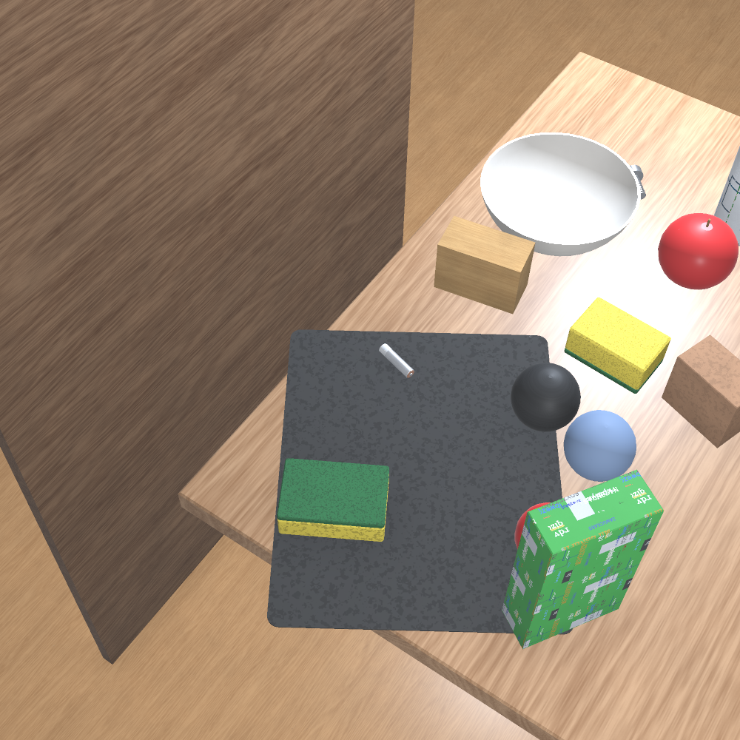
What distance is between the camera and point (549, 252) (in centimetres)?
115.7

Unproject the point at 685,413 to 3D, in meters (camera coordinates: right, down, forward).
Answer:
(0.310, 0.043, 1.071)

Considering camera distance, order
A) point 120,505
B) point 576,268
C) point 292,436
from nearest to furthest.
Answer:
point 292,436 < point 576,268 < point 120,505

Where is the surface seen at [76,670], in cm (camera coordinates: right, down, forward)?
(-46.6, 47.7, 172.7)

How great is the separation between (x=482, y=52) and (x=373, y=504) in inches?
76.07

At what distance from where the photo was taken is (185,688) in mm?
1712

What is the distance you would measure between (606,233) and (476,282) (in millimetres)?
170

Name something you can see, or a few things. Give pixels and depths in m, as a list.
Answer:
- bowl (559,192): 1.254 m

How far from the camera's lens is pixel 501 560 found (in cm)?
98.2

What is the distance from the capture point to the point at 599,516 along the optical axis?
0.808m

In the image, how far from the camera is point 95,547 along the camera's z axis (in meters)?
1.501

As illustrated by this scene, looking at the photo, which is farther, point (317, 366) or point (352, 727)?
point (352, 727)

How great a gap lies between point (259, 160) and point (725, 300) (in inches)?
23.50

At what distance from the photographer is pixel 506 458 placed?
1046 millimetres

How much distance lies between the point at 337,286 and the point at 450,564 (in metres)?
0.871

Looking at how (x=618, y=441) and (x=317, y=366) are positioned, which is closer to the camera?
(x=618, y=441)

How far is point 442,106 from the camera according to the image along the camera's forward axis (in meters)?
2.543

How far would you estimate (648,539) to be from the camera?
84.7 centimetres
